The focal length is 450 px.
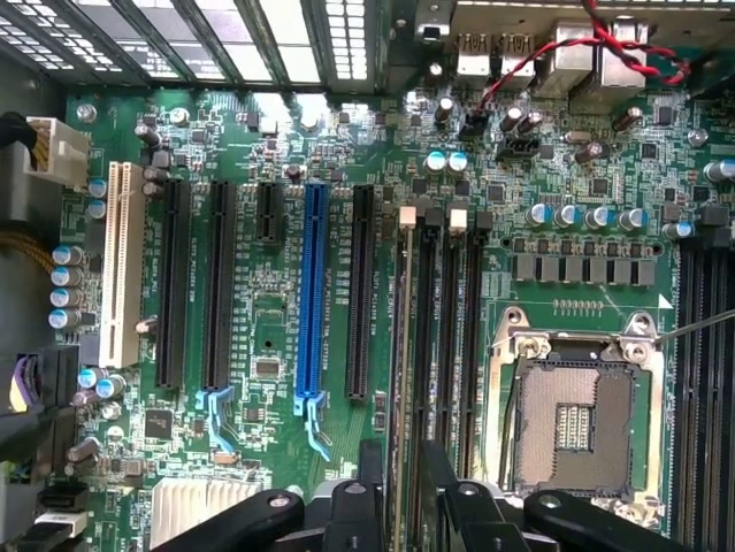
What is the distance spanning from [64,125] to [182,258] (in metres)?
0.070

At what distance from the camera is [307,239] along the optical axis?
0.192m

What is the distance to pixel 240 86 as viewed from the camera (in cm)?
20.0

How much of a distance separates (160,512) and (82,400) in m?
0.058

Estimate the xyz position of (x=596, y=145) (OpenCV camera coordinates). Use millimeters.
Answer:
(96, -55, 189)

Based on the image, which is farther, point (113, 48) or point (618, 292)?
point (618, 292)

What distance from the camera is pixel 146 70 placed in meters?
0.193

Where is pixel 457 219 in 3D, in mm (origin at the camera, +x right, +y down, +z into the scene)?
(36, -23, 181)

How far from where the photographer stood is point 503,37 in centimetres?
18.6

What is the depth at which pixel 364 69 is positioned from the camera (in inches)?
7.13

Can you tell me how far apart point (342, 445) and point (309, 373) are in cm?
3.6

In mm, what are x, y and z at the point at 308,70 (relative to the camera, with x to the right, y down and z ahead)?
(-24, -84, 186)

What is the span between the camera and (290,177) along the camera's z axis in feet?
0.662

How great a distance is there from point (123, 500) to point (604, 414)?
216 mm

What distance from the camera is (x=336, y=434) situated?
0.652ft

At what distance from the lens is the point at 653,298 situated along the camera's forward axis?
198 mm

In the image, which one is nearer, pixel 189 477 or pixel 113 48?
pixel 113 48

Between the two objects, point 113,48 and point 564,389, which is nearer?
point 113,48

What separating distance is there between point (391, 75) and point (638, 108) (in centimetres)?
10.5

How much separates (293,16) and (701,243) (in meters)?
0.182

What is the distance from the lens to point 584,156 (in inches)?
7.66
